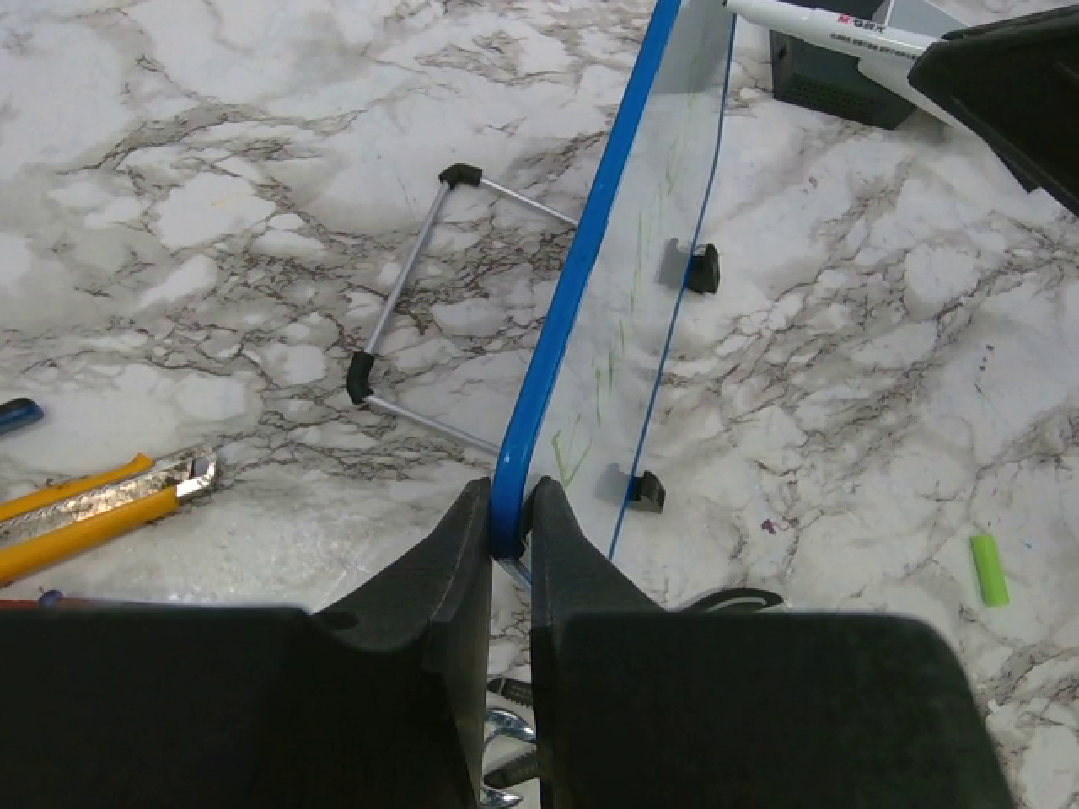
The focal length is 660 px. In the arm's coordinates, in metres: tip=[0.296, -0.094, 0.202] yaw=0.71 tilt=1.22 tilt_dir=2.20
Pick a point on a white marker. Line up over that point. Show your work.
White marker: at (837, 32)
Going straight down, the gripper lands at: (515, 496)
Offset right in the picture ≈ 0.100 m
Offset up in the picture ≈ 0.155 m
Picture right, in the arm's axes = (cos(yaw), sin(yaw)) = (cos(0.71), sin(0.71)) = (0.758, 0.652)
Picture up, in the arm's axes = (-sin(yaw), cos(yaw)) = (-0.652, 0.758)
Move = offset right · picture right + offset up · picture up = 0.100 · (0.758, 0.652) + 0.155 · (-0.652, 0.758) = (-0.025, 0.183) m
New position = tip + move = (0.296, -0.094) + (-0.025, 0.183) = (0.271, 0.089) m
Distance to move = √((-0.025)² + 0.183²) = 0.185 m
Already lined up (within 0.02 m)? 0.185 ≥ 0.02, so no
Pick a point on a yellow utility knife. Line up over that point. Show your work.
Yellow utility knife: at (54, 523)
Going straight down, the gripper lands at: (515, 496)
Offset right in the picture ≈ -0.166 m
Offset up in the picture ≈ 0.015 m, ignoring height (the point only appears below the landing spot because of the viewpoint)
Picture right, in the arm's axes = (cos(yaw), sin(yaw)) = (cos(0.71), sin(0.71)) = (0.758, 0.652)
Picture up, in the arm's axes = (-sin(yaw), cos(yaw)) = (-0.652, 0.758)
Move = offset right · picture right + offset up · picture up = -0.166 · (0.758, 0.652) + 0.015 · (-0.652, 0.758) = (-0.136, -0.097) m
New position = tip + move = (0.296, -0.094) + (-0.136, -0.097) = (0.160, -0.191) m
Distance to move = √((-0.136)² + (-0.097)²) = 0.167 m
Already lined up (within 0.02 m)? 0.167 ≥ 0.02, so no
